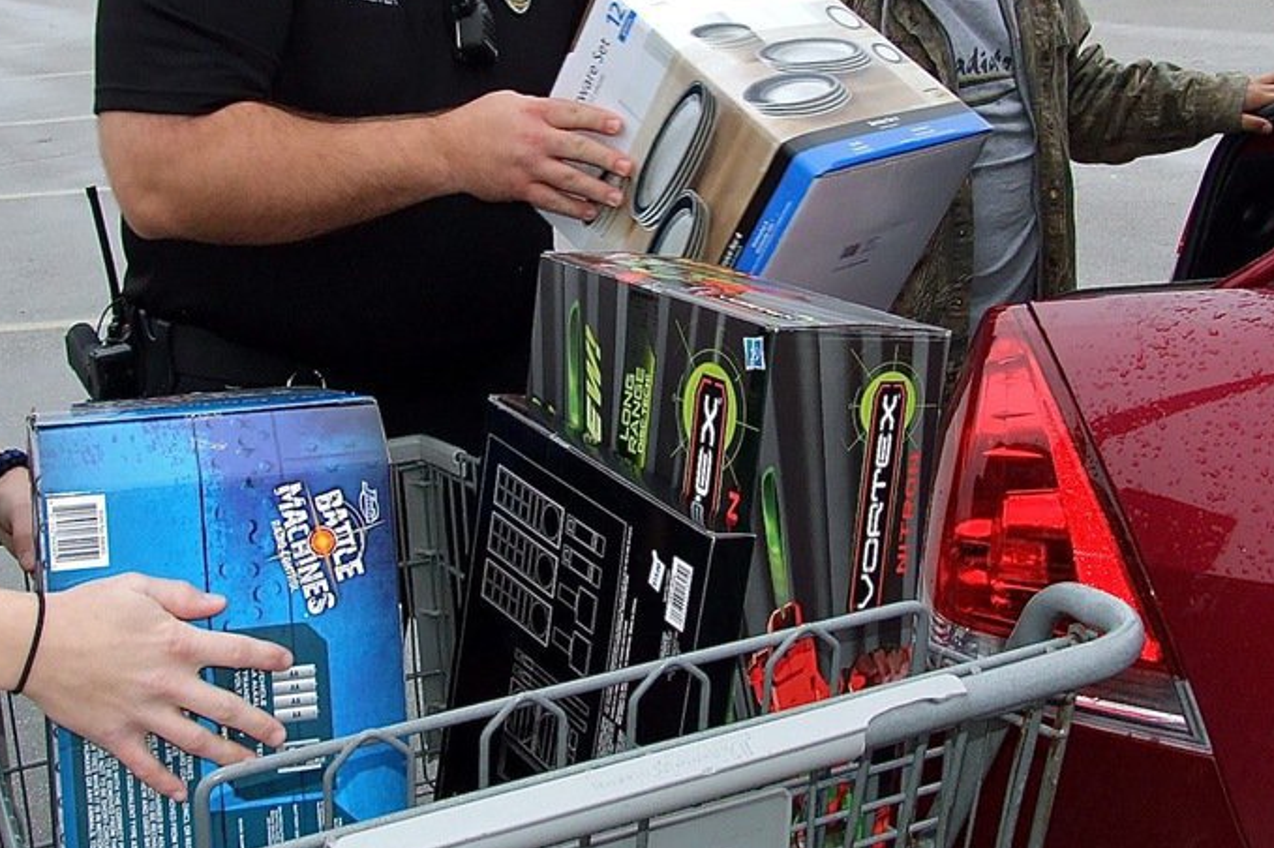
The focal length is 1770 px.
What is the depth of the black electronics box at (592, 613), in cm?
164.6
